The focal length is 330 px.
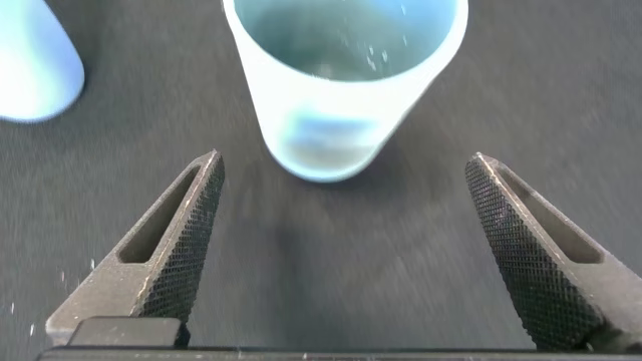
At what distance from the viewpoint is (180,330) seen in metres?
0.062

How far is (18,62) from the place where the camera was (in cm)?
14.5

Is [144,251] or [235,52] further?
[235,52]

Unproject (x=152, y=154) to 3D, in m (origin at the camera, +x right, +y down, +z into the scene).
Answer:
(-0.089, -0.013, 0.178)

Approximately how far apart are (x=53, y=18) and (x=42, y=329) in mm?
154

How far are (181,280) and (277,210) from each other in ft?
0.291

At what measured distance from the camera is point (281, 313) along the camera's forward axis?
0.510 feet

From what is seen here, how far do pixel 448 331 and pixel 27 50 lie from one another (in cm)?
23.7

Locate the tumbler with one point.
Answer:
[341, 80]

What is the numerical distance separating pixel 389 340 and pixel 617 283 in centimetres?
10.4

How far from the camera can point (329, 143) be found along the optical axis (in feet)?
0.387

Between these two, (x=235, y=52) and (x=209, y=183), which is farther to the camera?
(x=235, y=52)

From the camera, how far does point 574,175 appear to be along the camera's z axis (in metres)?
0.180

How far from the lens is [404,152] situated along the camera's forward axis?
0.181 metres

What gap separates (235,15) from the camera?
0.278ft

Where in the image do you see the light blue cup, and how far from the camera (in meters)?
(36, 60), 0.153 meters

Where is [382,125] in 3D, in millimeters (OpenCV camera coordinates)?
(23, -18, 111)

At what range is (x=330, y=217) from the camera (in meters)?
0.170
